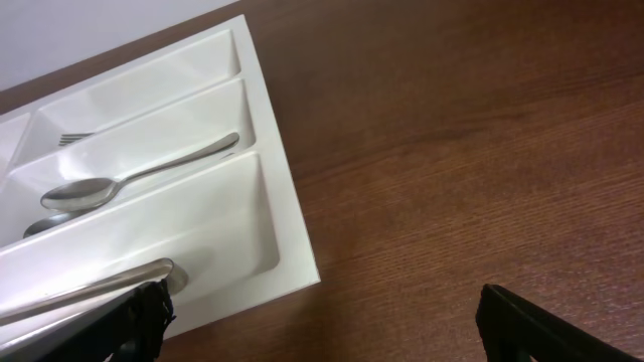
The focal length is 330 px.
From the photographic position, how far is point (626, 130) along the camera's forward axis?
225 mm

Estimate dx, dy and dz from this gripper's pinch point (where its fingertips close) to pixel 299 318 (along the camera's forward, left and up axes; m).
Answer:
(0.109, 0.012, -0.052)

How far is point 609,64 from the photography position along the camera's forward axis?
10.38 inches

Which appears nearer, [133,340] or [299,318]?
[133,340]

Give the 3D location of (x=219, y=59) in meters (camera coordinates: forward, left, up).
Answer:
(0.378, 0.115, 0.139)

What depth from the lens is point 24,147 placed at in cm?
33.4

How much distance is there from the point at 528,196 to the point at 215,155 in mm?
262

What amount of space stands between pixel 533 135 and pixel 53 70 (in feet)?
2.344

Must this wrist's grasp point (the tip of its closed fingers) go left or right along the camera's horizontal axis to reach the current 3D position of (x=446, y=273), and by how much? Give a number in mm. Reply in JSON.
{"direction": "right", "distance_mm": 78}

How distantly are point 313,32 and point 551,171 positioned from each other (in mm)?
313

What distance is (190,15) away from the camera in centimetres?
54.2

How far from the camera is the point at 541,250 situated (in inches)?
7.56

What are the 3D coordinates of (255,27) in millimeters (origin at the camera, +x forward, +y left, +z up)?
(464, 91, 217)

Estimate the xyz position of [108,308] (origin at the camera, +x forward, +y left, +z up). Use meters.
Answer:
(0.074, 0.048, -0.029)

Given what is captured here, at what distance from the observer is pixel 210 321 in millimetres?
159

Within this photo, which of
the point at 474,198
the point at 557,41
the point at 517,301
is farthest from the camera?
the point at 557,41

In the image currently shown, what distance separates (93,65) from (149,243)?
16.88 inches

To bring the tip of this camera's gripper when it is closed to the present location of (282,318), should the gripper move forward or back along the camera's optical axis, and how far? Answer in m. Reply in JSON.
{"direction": "forward", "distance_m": 0.112}

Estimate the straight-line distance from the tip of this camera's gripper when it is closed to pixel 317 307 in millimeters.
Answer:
120

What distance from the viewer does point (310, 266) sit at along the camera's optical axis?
0.164 m

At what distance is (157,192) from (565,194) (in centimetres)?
27.8

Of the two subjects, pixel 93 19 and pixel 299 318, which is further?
pixel 93 19

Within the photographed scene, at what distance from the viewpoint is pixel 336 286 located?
0.211 metres

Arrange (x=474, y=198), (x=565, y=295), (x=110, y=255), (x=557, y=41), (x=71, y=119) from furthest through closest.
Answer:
(x=71, y=119)
(x=557, y=41)
(x=110, y=255)
(x=474, y=198)
(x=565, y=295)

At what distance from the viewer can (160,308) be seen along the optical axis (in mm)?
93

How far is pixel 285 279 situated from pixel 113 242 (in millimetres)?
171

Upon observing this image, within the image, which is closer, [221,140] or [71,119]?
[221,140]
